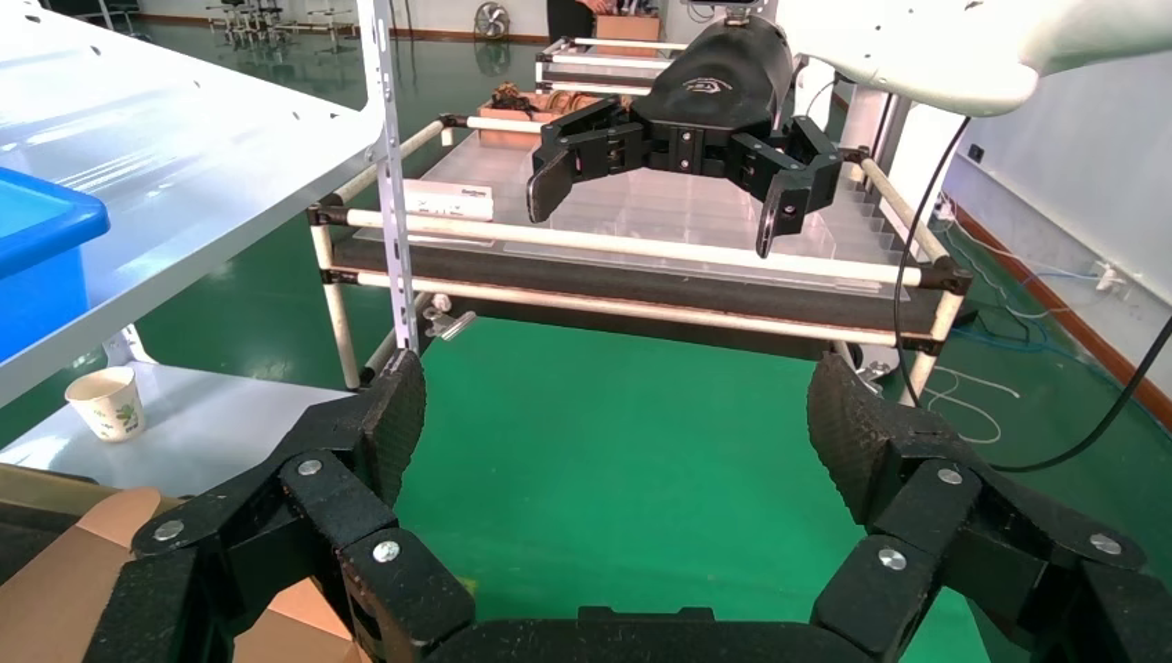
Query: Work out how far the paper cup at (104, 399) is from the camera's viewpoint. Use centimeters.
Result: 75.5 cm
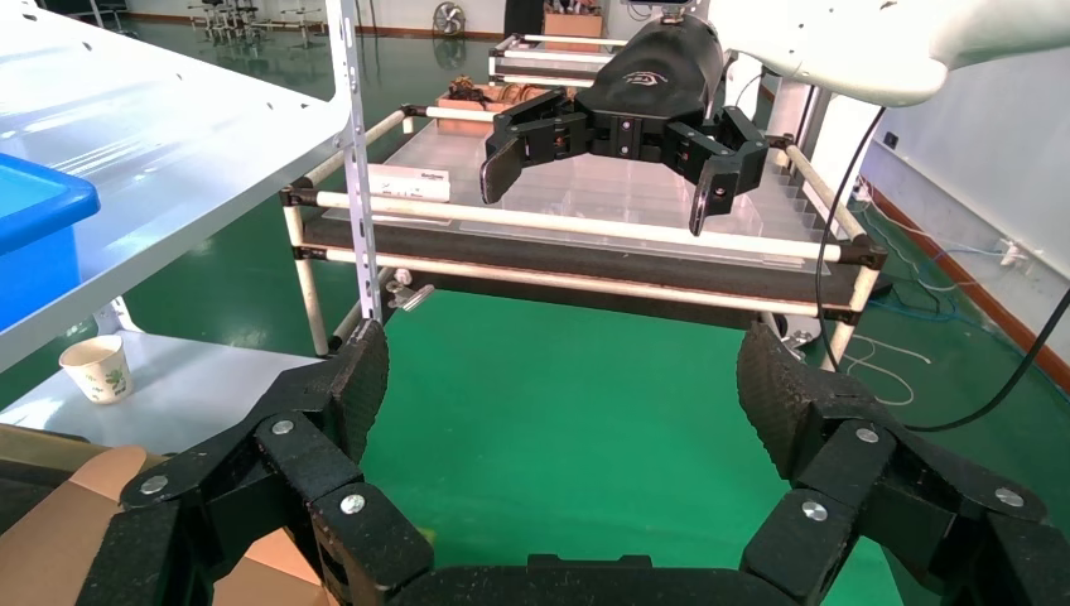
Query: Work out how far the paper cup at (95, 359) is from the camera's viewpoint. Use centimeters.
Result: 76.8 cm
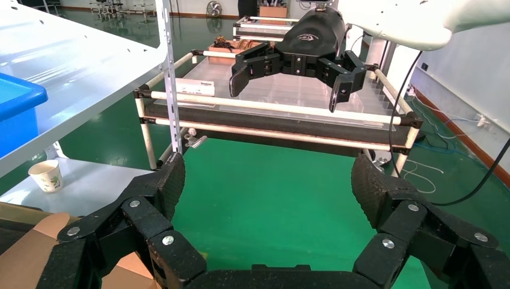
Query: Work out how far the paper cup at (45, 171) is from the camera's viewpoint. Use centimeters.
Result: 76.7 cm
